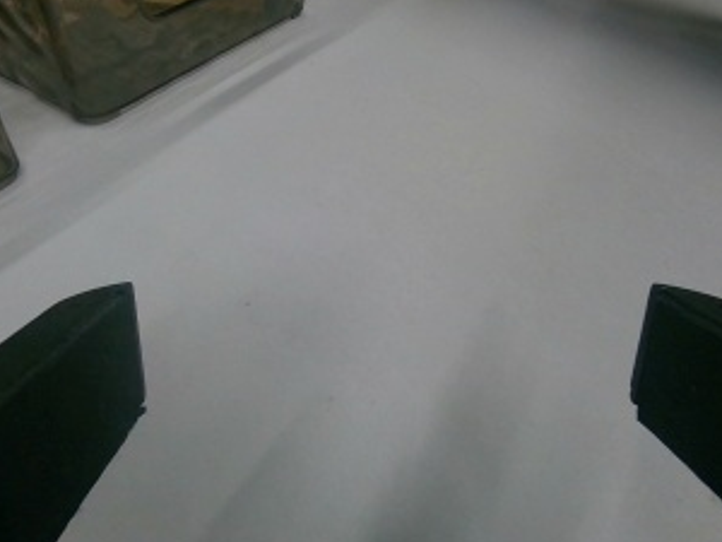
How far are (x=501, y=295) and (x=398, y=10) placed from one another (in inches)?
8.34

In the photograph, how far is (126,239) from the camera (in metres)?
0.17

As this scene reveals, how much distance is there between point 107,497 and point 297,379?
55mm

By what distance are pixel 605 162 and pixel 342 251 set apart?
0.14 metres

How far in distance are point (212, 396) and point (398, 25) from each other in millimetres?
243

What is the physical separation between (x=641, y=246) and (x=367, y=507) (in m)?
0.15

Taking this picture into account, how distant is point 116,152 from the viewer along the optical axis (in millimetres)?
197

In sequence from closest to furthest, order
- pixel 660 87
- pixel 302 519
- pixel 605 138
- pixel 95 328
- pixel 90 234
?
pixel 95 328 → pixel 302 519 → pixel 90 234 → pixel 605 138 → pixel 660 87

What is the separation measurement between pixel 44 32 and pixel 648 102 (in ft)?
0.93

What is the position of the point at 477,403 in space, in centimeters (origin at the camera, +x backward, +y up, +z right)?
(-15.2, -3.8, 3.3)

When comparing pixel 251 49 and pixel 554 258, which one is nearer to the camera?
pixel 554 258

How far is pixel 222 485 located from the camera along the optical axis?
12.7 centimetres

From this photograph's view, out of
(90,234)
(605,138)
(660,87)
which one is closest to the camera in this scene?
(90,234)

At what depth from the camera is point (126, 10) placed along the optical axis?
19.0 cm

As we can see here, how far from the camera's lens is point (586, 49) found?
0.31 meters

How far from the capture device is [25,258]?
0.16 metres

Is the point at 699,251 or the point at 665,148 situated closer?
the point at 699,251

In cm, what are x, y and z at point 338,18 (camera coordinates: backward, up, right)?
(-29.5, 14.4, -1.3)

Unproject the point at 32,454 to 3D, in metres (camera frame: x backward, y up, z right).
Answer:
(-0.059, -0.021, -0.038)

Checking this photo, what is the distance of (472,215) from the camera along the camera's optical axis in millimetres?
204

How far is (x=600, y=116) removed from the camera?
26.5 cm

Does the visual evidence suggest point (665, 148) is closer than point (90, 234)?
No

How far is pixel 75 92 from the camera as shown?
0.635 ft
